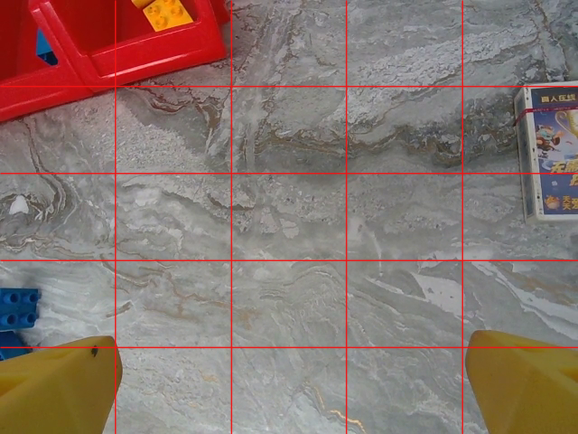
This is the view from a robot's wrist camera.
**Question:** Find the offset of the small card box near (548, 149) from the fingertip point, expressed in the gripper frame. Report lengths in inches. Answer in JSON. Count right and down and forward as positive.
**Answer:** {"right_in": 6.2, "down_in": -0.7, "forward_in": 5.5}

